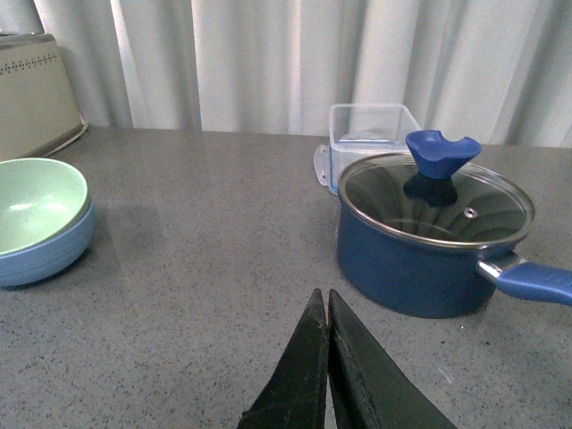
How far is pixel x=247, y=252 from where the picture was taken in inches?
15.3
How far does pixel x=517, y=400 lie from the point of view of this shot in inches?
9.8
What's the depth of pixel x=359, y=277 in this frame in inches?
12.8
